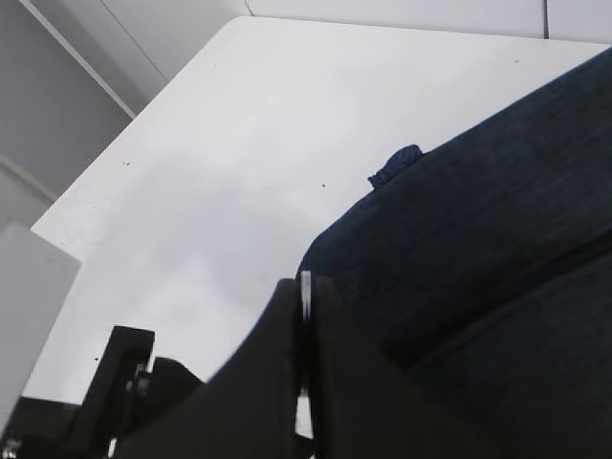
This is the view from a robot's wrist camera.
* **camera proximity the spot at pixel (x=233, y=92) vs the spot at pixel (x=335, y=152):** The spot at pixel (x=335, y=152).
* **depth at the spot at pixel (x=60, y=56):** 115.2cm.
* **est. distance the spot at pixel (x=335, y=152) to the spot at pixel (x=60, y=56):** 99.3cm.
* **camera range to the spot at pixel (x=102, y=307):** 47.4cm.
